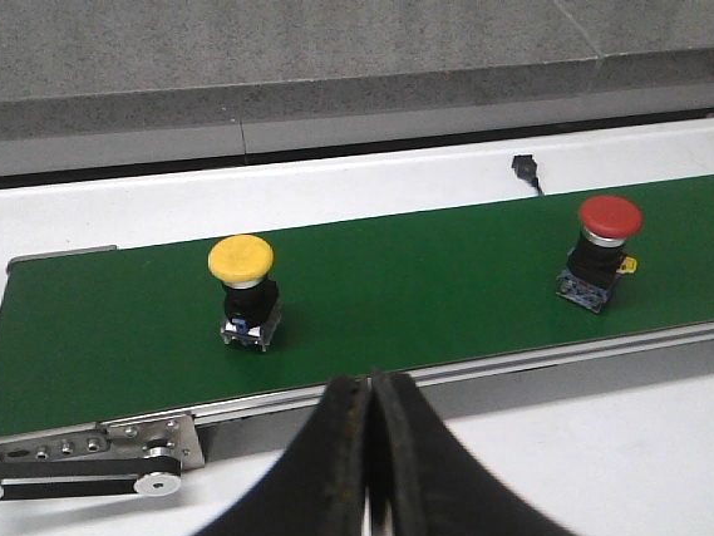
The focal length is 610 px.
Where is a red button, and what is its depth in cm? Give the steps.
Pixel: (609, 216)
Edges: (580, 217), (641, 217)
Apparent size = 641 − 580 = 61 px
Real size ≈ 3.7 cm
Depth = focal length × real size / apparent size = 610 × 3.7 / 61 = 37.0 cm
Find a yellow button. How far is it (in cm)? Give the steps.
Pixel: (241, 257)
Edges: (208, 258), (272, 258)
Apparent size = 272 − 208 = 64 px
Real size ≈ 3.7 cm
Depth = focal length × real size / apparent size = 610 × 3.7 / 64 = 35.3 cm
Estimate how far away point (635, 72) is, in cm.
64.8
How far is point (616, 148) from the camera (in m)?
0.680
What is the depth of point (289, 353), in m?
0.403
